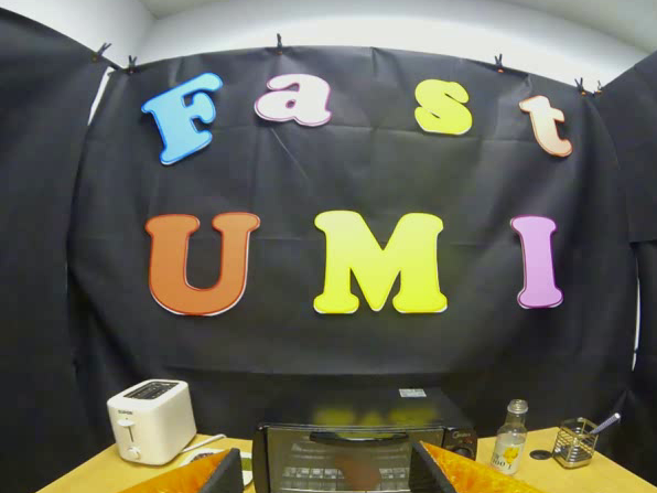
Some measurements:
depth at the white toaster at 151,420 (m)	0.492
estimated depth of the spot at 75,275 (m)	0.765
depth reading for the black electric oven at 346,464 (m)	0.396
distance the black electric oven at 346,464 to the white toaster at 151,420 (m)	0.356
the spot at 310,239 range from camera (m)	0.853
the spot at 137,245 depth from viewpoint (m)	0.833
